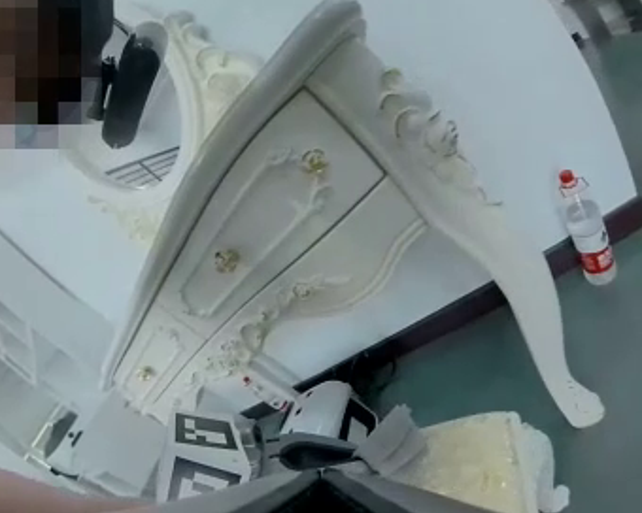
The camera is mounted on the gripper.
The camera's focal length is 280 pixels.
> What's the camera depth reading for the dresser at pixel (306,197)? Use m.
Close to 0.296 m.
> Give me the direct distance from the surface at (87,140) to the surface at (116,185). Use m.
0.185 m or so.
